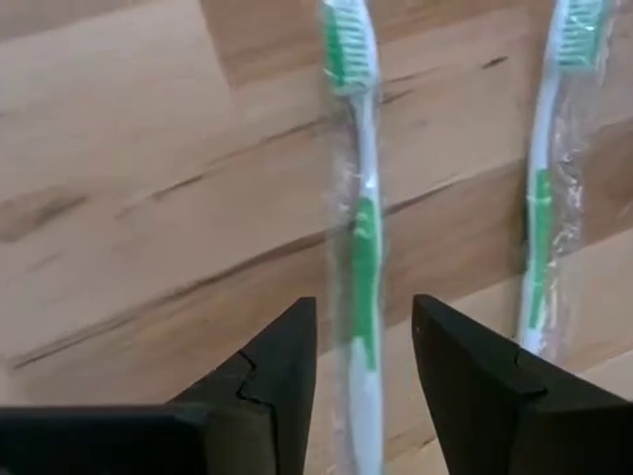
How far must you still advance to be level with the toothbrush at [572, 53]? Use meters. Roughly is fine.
Estimated 0.08 meters.

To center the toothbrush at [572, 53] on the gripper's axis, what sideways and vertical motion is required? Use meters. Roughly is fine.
You'd move 0.08 meters to the right and 0.06 meters up.

